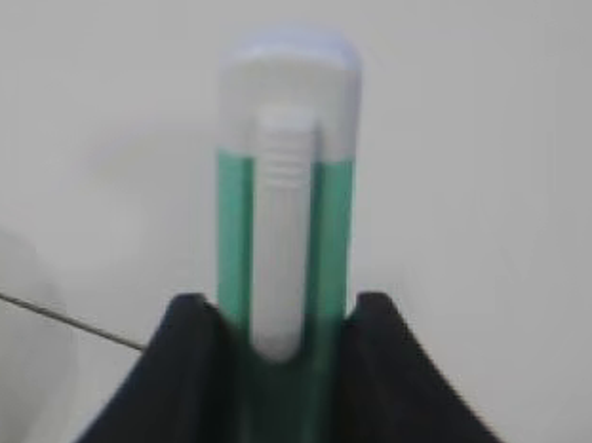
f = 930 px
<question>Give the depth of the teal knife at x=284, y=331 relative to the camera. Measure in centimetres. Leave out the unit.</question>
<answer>10.9</answer>
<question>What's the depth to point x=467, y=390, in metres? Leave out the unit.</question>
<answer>0.435</answer>
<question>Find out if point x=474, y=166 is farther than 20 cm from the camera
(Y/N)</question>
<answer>Y.</answer>
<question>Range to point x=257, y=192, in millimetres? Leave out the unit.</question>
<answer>103</answer>
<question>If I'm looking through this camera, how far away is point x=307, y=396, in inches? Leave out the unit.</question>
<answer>4.4</answer>
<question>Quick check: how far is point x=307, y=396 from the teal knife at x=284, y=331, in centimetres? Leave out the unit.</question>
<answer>0.9</answer>
